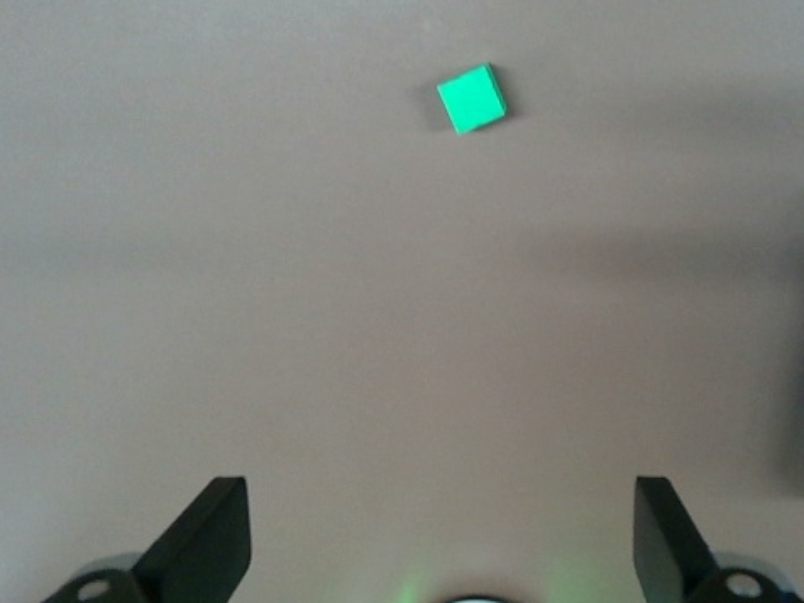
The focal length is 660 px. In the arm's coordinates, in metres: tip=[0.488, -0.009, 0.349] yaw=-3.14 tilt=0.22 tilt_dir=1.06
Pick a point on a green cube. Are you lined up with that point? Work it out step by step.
Green cube: at (473, 99)
Spot straight below the gripper: (518, 227)
Offset right in the image ≈ -0.028 m
Offset up in the image ≈ 0.096 m
Image right, in the arm's axes = (cos(yaw), sin(yaw)) = (cos(-3.14), sin(-3.14)) = (-1.000, -0.002)
Image up, in the arm's axes = (-sin(yaw), cos(yaw)) = (0.002, -1.000)
Move = offset right × image right + offset up × image up = -0.028 × (-1.000, -0.002) + 0.096 × (0.002, -1.000) = (0.028, -0.096) m
New position = tip + move = (0.488, -0.009) + (0.028, -0.096) = (0.516, -0.105) m
Length of the move = √(0.028² + (-0.096)²) = 0.100 m
Lined up (within 0.02 m)? 0.100 ≥ 0.02, so no
